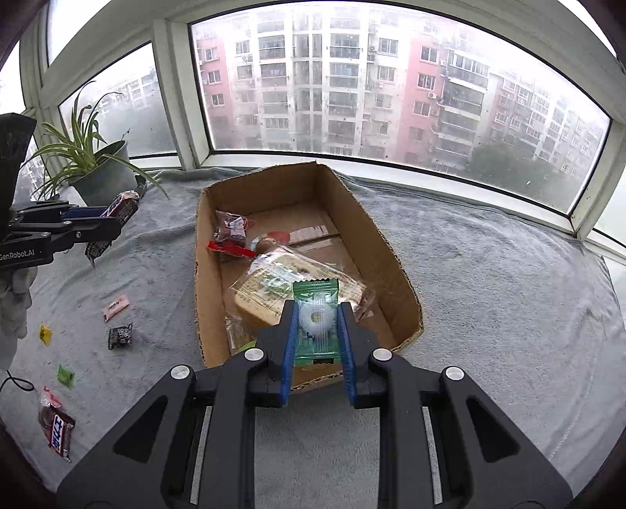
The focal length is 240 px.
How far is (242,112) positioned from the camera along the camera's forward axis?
1.209 ft

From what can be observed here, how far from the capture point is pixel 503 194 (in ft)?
1.144

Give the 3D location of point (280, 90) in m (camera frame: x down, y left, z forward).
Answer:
(-0.255, 0.055, 0.330)

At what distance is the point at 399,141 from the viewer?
13.92 inches

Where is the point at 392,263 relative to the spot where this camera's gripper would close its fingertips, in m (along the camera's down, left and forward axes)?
(-0.023, -0.068, 0.075)

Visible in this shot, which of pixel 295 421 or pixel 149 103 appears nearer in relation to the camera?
pixel 295 421

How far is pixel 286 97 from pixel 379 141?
0.559ft

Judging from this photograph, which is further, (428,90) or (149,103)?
(149,103)

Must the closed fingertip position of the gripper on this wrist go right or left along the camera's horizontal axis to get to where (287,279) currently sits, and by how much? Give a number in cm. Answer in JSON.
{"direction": "left", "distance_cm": 2.5}

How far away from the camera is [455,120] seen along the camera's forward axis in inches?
11.70

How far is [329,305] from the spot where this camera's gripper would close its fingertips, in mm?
12

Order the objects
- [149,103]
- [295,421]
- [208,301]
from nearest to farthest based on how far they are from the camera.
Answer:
[295,421], [208,301], [149,103]

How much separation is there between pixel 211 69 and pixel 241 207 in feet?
0.877

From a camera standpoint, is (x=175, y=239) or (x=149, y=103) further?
(x=149, y=103)

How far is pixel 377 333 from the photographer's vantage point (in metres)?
0.212

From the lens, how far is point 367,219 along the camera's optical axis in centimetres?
23.7

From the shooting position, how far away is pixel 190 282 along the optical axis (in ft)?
0.845

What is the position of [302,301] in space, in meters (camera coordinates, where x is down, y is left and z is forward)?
(0.028, 0.006, 0.124)

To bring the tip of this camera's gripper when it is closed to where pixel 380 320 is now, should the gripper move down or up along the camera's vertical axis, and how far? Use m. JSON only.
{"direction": "down", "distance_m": 0.034}

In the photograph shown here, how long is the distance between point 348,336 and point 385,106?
0.353 metres

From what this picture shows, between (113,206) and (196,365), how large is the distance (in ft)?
0.535

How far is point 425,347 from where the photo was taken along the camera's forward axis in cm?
20.4

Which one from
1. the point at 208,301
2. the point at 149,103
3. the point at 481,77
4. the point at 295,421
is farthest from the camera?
the point at 149,103

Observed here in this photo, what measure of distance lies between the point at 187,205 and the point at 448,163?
44.9 cm

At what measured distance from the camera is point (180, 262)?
0.277m

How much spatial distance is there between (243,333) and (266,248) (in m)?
0.099

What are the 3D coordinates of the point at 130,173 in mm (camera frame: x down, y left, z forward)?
(-146, 362, 358)
